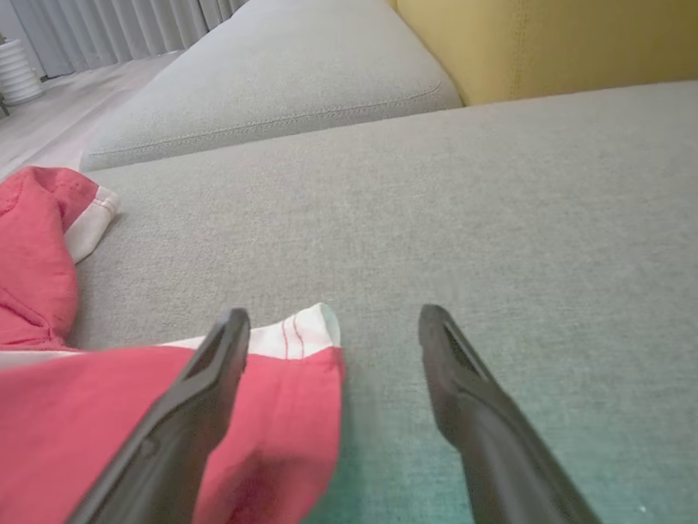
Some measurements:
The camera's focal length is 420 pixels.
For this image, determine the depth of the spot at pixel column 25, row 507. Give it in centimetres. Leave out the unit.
10.3
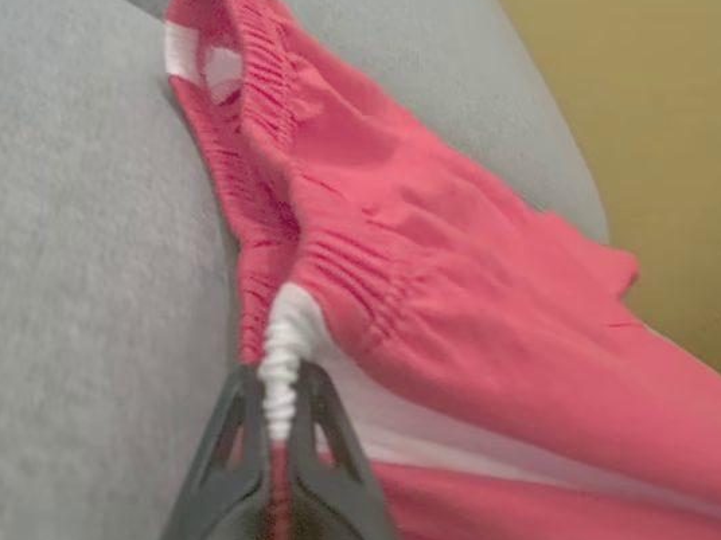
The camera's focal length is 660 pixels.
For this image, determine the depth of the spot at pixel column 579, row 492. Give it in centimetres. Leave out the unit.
13.8
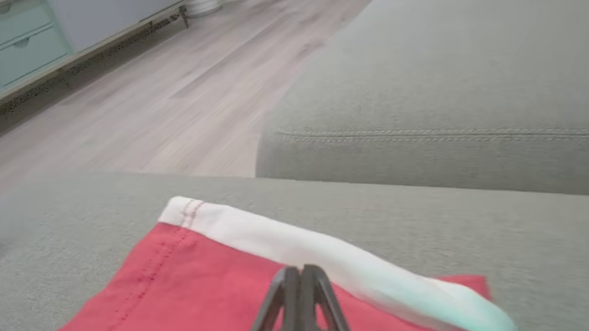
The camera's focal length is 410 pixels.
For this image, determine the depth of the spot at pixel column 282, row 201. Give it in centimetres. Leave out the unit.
29.5
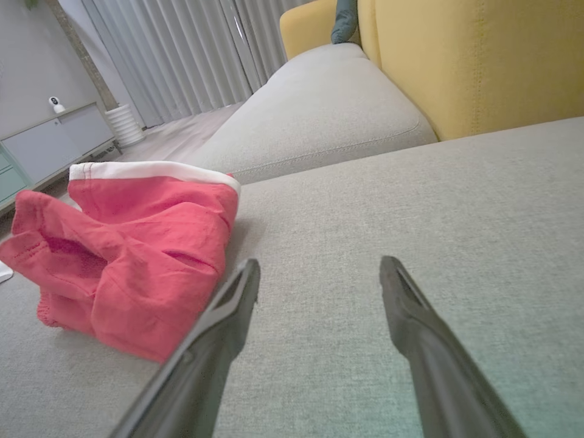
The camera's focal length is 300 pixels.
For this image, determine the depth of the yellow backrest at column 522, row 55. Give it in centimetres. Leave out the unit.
39.2
